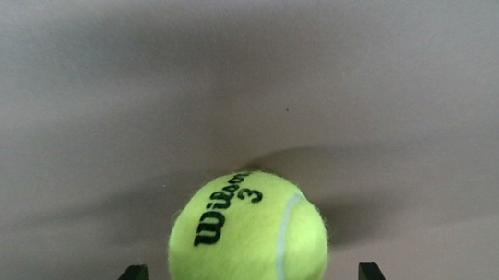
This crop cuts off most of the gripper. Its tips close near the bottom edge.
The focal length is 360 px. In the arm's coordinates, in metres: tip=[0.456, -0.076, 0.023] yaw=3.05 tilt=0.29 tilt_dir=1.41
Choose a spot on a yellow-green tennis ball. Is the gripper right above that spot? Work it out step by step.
Yellow-green tennis ball: at (248, 241)
Spot straight below the gripper: (254, 273)
Error right in the image ≈ 0.000 m
Error up in the image ≈ 0.032 m
Image right, in the arm's axes = (cos(yaw), sin(yaw)) = (cos(3.05), sin(3.05)) = (-0.996, 0.091)
Image up, in the arm's axes = (-sin(yaw), cos(yaw)) = (-0.091, -0.996)
Move = error right × image right + error up × image up = 0.000 × (-0.996, 0.091) + 0.032 × (-0.091, -0.996) = (-0.003, -0.032) m
Goal = tip + move = (0.456, -0.076) + (-0.003, -0.032) = (0.453, -0.108) m
Distance to move = √((-0.003)² + (-0.032)²) = 0.032 m
Lined up (within 0.02 m)? 0.032 ≥ 0.02, so no
